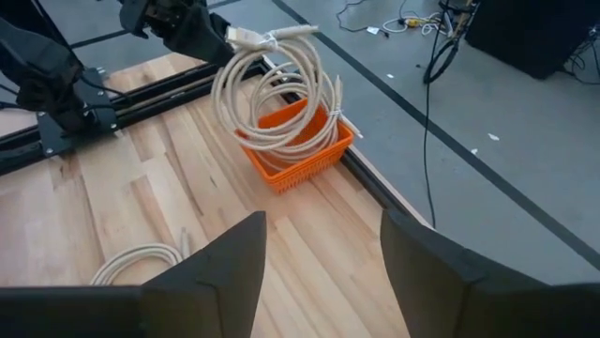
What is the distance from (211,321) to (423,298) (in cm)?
5.4

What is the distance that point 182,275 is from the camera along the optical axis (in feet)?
0.200

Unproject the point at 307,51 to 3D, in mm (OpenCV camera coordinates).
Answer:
(12, -146, 369)

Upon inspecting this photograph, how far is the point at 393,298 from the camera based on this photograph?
396 mm

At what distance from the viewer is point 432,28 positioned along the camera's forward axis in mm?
2274

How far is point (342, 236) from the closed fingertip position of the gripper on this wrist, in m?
0.350

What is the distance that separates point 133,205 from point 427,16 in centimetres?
261.8

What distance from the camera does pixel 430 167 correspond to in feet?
5.082

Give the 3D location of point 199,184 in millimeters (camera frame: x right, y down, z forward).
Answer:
(-162, 21, 498)

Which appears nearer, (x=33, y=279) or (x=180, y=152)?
(x=33, y=279)

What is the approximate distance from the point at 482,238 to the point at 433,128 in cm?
65.8

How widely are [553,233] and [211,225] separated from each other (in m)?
1.557

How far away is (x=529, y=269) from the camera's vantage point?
1249mm

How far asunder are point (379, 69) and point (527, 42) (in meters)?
0.918

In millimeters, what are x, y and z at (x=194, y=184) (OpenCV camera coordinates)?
(-170, 21, 498)

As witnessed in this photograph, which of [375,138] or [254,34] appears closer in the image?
[254,34]

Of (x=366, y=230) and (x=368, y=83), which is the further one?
(x=368, y=83)

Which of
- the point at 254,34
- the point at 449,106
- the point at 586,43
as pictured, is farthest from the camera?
the point at 586,43

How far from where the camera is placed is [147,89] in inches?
23.73

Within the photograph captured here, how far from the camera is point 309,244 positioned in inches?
17.28

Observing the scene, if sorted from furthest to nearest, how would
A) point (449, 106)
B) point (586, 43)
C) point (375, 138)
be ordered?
point (586, 43) → point (449, 106) → point (375, 138)

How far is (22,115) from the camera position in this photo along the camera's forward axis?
586 mm

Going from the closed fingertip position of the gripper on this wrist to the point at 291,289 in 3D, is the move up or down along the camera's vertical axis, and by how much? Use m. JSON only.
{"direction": "down", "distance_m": 0.138}

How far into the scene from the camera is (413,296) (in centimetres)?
8.3

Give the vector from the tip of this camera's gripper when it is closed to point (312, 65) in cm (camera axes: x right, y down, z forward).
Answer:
(0.7, -15.2, 27.3)

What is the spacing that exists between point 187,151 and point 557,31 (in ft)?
7.277

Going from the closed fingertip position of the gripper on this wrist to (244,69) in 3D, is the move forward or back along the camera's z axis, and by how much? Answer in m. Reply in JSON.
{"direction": "forward", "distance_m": 0.250}
